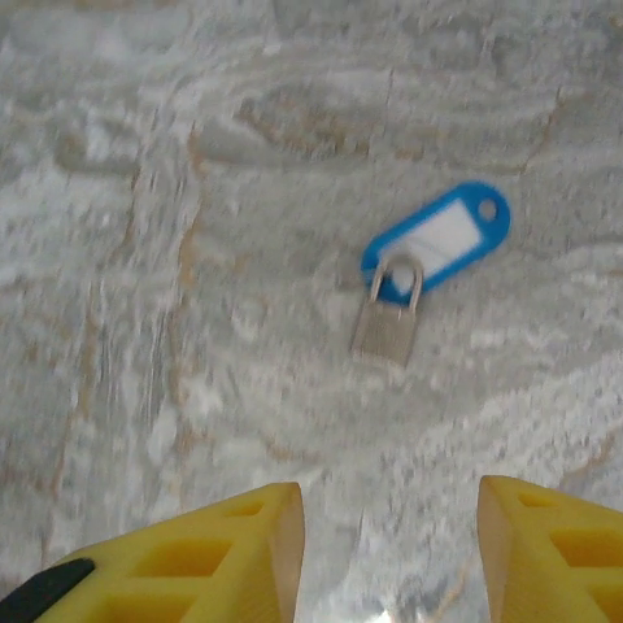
wrist cam: the blue key tag above or below the jaws' center line, how far
Measure in centimeters.
Answer: Up: 3.1 centimeters.
How far must the end effector move forward until its tips are level with the blue key tag in centimeters?
Answer: Roughly 8.0 centimeters.
For alignment with the blue key tag, what lateral step should the arm take in centimeters?
Answer: Right: 2.3 centimeters.
